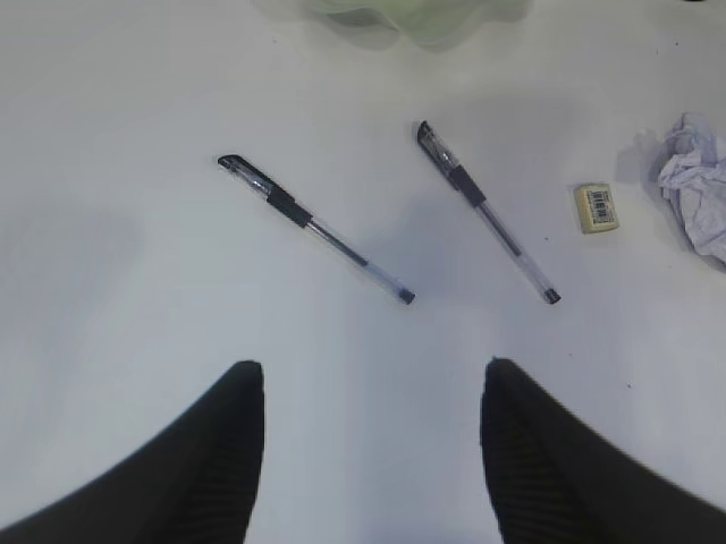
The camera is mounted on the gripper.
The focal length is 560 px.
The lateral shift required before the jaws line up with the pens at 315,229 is 34 mm to the left.
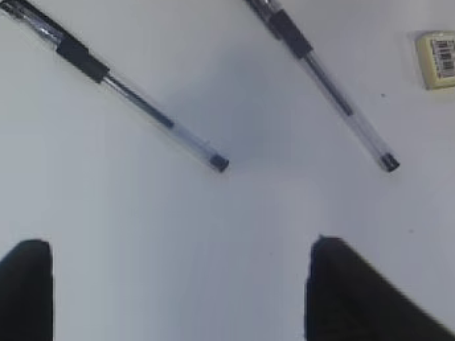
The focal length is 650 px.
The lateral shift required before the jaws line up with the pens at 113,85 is 34 mm to the left.
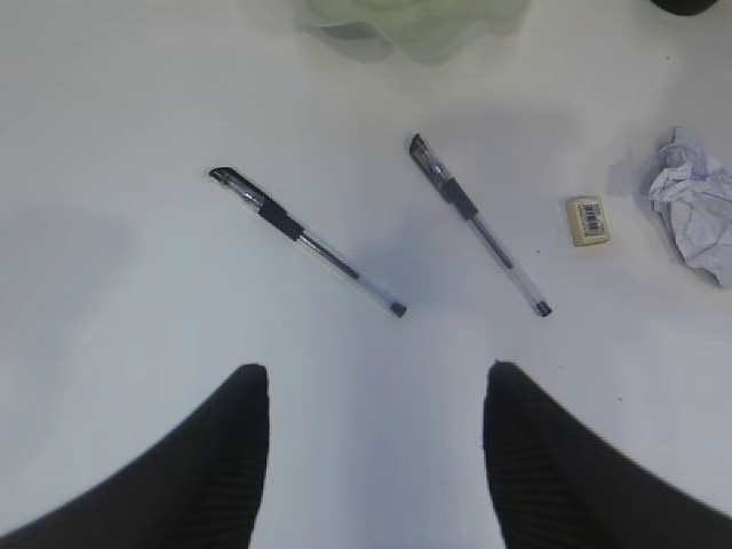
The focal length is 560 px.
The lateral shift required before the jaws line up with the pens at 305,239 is 42 mm to the left.
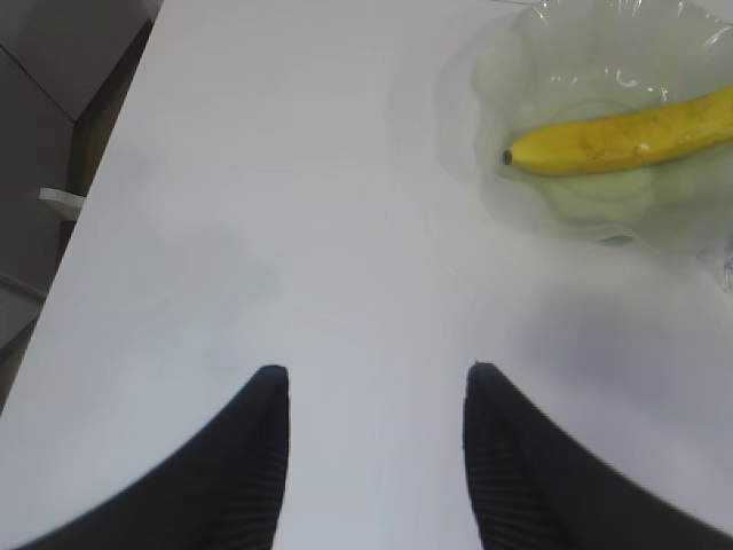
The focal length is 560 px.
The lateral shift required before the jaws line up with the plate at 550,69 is 140 mm to the right.
